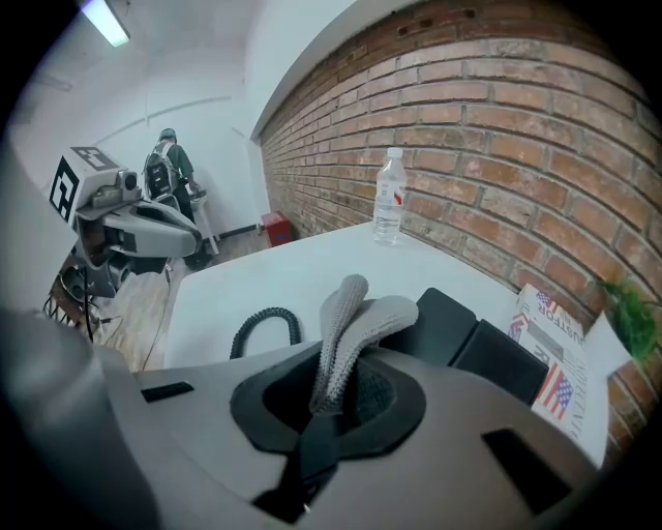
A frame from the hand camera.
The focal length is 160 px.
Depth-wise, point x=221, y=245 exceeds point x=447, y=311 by 2008 millimeters.
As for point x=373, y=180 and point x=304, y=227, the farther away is point x=304, y=227.
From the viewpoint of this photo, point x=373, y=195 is 513 millimeters away.
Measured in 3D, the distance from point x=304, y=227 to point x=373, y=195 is 788 millimeters.
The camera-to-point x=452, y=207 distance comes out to 308 millimeters.
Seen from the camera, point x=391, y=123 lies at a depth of 348 millimeters.
